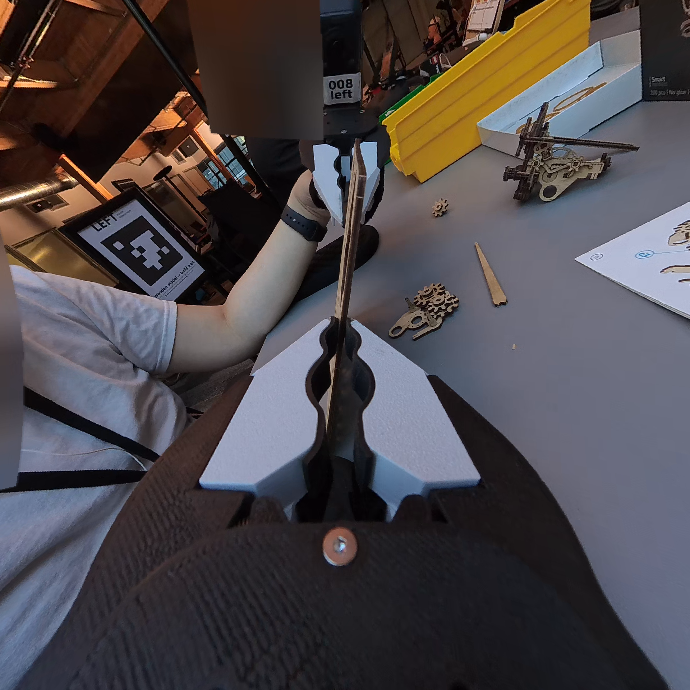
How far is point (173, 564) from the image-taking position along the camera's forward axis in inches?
1.89

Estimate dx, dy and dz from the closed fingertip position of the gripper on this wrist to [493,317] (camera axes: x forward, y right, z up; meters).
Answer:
(0.060, 0.111, 0.007)

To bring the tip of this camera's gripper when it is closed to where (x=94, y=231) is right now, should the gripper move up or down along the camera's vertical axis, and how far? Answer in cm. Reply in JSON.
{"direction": "up", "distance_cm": 28.1}

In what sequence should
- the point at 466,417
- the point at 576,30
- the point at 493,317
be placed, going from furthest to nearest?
the point at 576,30, the point at 493,317, the point at 466,417

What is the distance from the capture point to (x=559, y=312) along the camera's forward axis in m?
0.18

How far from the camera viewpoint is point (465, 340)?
0.698 ft

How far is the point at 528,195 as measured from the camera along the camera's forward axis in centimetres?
28.4

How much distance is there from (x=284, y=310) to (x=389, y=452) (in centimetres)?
40.3

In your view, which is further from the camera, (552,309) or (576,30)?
(576,30)

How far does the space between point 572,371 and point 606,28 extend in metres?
0.82

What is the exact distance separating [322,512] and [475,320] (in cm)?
17.0

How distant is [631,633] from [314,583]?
11.9cm

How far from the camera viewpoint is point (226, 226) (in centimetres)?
238.2

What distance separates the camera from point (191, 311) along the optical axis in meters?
0.42

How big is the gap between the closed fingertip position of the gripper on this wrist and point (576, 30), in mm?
573

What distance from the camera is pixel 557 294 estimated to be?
19.4 centimetres

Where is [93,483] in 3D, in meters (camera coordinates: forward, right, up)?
(0.261, -0.226, -0.125)

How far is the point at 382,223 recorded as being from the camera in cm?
49.2

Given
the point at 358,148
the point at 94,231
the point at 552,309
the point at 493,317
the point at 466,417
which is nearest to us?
the point at 466,417

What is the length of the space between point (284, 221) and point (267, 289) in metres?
0.10

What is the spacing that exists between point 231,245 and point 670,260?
2680 mm

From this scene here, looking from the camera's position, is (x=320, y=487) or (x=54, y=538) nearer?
(x=320, y=487)

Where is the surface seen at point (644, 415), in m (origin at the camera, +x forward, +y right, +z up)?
(0.126, 0.131, -0.031)

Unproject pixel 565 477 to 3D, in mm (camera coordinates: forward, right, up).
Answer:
(127, 97, -58)

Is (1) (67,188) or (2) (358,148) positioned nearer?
(2) (358,148)

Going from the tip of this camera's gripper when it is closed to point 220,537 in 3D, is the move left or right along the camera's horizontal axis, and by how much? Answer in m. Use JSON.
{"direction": "left", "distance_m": 0.020}

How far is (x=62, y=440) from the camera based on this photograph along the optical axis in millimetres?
267
